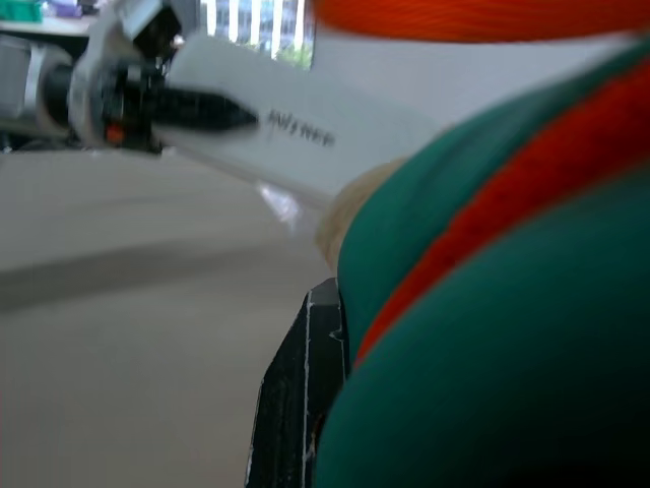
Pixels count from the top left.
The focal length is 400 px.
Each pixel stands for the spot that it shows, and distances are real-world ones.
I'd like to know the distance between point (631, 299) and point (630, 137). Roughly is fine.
Around 0.02 metres.

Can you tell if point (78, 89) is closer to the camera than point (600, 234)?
No

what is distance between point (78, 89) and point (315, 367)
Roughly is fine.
My estimate is 0.28 metres.

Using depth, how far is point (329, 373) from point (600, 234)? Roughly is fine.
Straight line: 0.04 metres.

